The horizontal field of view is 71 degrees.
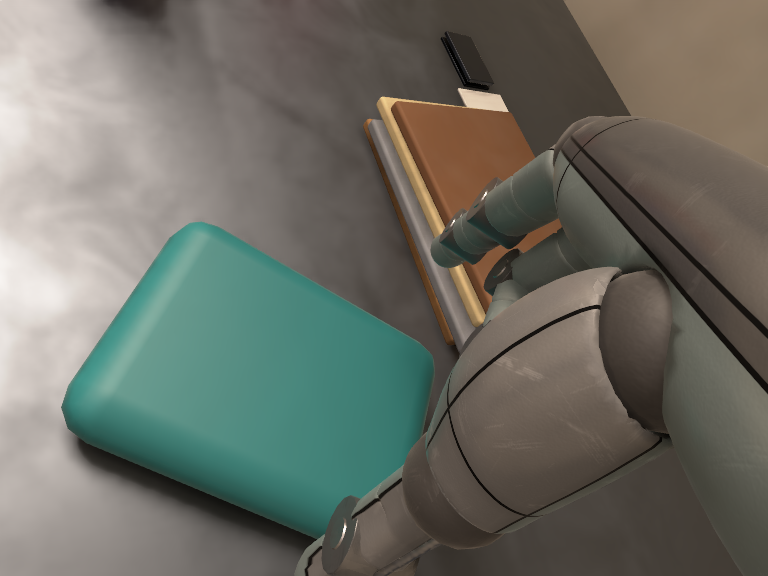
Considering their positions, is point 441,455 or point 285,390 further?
point 285,390

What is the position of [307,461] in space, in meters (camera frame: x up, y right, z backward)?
(-0.075, -0.033, -0.235)

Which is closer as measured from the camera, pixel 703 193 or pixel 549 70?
pixel 703 193

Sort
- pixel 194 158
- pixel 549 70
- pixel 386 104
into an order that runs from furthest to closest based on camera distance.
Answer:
pixel 549 70
pixel 386 104
pixel 194 158

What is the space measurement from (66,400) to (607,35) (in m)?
0.856

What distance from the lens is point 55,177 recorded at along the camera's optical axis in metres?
0.267

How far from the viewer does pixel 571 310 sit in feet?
0.286

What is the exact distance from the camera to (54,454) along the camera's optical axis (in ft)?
0.713

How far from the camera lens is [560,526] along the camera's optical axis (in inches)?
13.36

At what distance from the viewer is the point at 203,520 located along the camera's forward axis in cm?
23.5

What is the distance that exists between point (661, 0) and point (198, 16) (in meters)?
0.659

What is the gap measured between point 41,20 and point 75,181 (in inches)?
4.22

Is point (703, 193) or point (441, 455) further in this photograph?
point (441, 455)

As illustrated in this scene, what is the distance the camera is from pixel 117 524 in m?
0.218

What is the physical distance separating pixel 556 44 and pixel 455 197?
1.420 ft

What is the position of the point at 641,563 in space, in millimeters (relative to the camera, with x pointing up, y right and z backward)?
(-184, 172, -362)

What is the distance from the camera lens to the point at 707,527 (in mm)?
416

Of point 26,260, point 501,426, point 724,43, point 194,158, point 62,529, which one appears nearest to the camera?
point 501,426

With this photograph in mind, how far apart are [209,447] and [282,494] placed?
1.44 inches

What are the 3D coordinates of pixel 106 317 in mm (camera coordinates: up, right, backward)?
(-14, -129, -251)

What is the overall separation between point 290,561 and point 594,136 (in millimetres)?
221

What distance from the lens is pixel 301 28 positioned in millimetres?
422

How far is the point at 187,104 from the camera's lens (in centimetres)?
33.1
